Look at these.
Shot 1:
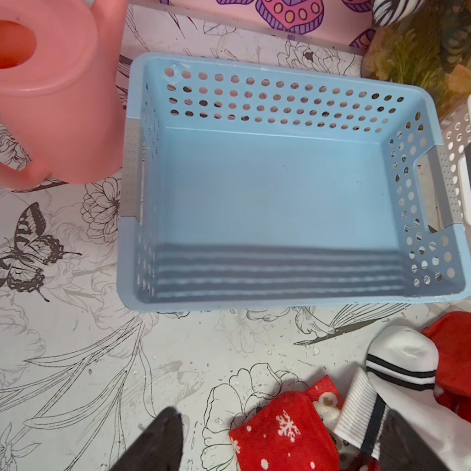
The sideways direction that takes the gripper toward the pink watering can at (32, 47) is left.
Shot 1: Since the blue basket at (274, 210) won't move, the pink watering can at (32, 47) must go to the right in the image to meet it.
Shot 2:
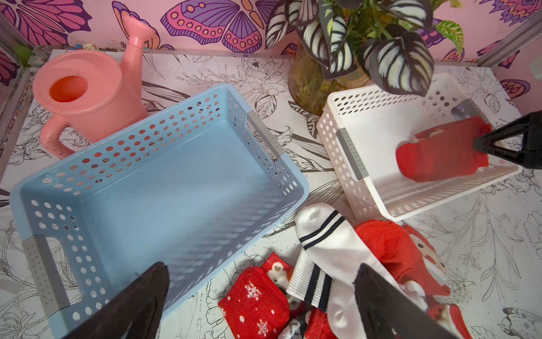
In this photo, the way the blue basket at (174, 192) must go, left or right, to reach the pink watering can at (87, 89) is left.
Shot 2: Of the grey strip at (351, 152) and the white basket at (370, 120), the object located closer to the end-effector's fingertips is the grey strip.
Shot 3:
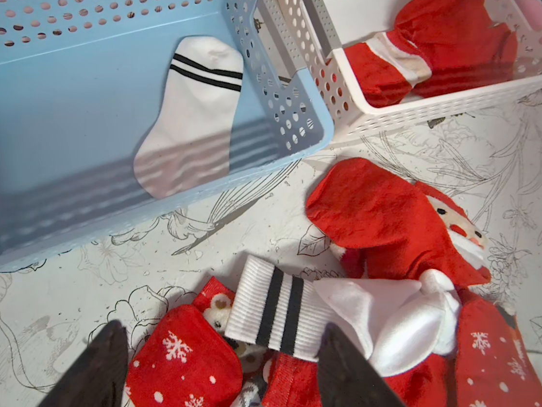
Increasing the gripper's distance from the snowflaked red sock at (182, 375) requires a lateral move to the right.
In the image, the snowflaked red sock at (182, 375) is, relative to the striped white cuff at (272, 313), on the left.
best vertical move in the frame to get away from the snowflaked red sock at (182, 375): up
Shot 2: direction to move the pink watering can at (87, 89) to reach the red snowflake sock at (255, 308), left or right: right
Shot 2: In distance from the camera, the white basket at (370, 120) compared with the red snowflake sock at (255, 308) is farther.
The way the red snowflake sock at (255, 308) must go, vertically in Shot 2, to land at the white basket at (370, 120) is up.
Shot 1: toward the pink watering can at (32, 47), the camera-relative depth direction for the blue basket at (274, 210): closer
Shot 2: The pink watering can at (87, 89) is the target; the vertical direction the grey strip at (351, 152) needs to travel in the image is up.
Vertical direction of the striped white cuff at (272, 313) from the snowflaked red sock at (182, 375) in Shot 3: up
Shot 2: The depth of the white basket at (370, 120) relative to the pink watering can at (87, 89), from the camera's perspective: farther.
